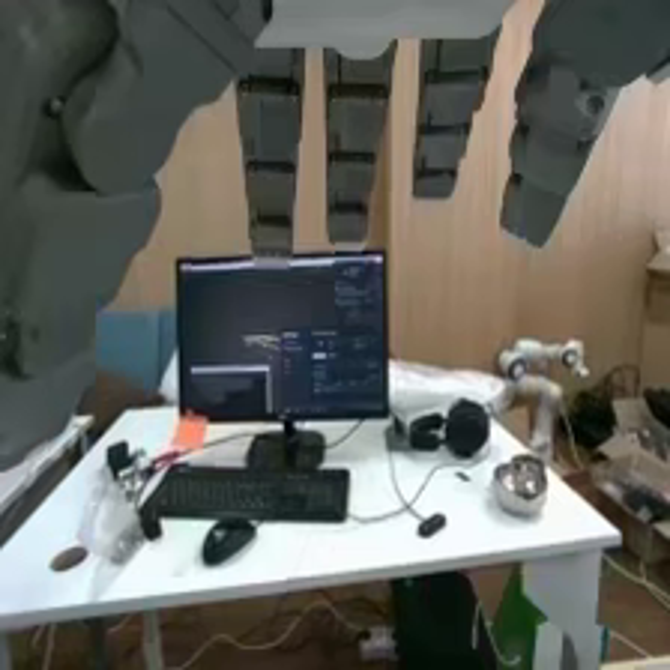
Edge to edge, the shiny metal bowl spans 107 millimeters.
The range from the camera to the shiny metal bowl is 856 millimeters.
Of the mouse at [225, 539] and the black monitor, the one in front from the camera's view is the mouse.
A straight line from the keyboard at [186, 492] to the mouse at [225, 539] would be 212 millimeters long.
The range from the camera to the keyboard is 916 millimeters.
